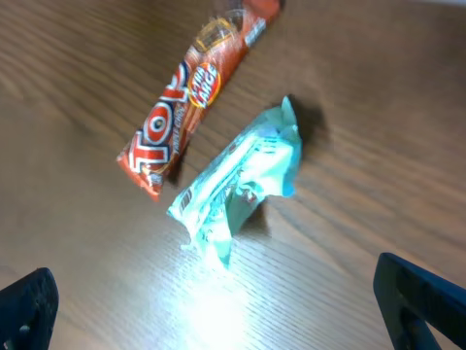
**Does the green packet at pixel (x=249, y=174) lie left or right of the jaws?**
right

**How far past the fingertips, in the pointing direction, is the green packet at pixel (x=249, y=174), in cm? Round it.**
approx. 10 cm

